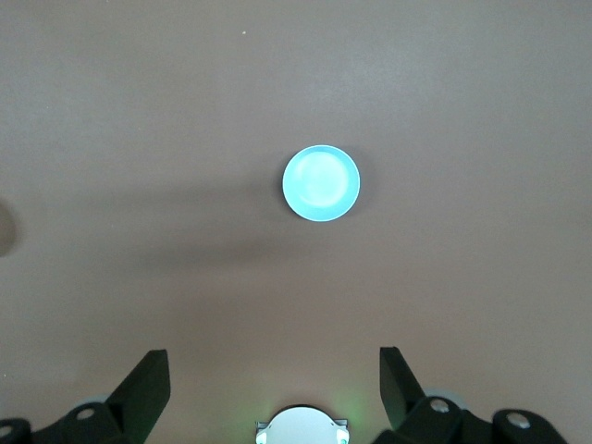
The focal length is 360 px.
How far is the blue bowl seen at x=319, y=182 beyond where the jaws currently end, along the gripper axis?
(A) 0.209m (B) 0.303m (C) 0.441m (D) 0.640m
C
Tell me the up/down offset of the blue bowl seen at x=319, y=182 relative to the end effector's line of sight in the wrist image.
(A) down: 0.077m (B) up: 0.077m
B
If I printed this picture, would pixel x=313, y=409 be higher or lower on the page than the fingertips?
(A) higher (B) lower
B
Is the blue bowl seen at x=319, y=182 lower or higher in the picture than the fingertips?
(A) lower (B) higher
B
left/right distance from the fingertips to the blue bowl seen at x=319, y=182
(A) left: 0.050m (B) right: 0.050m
B
